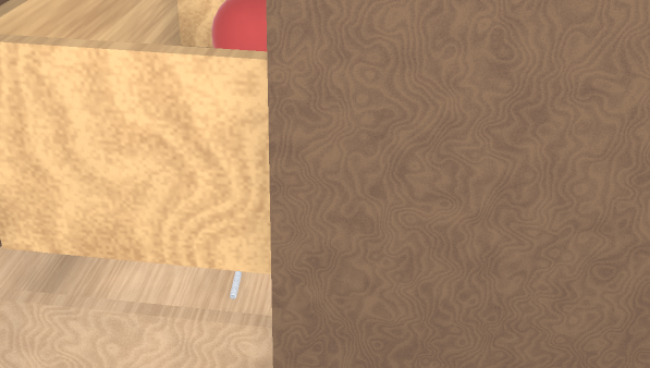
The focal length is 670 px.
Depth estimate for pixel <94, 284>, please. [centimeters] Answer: It's 49.6 cm away.
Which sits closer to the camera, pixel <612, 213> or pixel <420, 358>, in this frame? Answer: Pixel <612, 213> is closer to the camera.
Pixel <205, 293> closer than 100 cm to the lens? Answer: yes
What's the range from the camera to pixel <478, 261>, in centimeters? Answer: Estimated at 27.3 cm.
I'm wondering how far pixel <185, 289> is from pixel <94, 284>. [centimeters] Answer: About 6.8 cm apart.
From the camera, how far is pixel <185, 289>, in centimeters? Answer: That's 49.5 cm.
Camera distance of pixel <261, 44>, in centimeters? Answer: Looks like 43.8 cm.
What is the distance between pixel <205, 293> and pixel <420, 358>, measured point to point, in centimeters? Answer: Looks like 22.7 cm.
